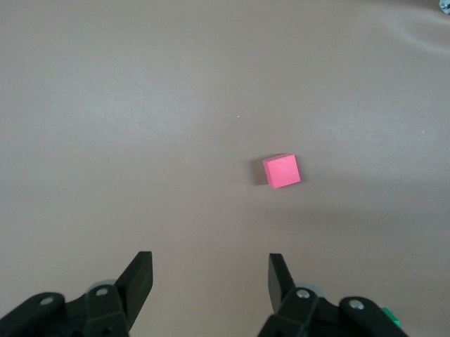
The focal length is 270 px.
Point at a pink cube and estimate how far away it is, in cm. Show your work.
Location: (282, 170)
Opposite edges: (266, 174), (297, 166)
Apparent size = √((297 - 266)² + (174 - 166)²) = 32 px
True size ≈ 6.6 cm
Depth = focal length · true size / apparent size = 270 · 6.6 / 32 = 55.7 cm
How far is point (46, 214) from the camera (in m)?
0.64
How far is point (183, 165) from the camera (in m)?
0.63
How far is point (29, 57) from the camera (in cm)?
59.3
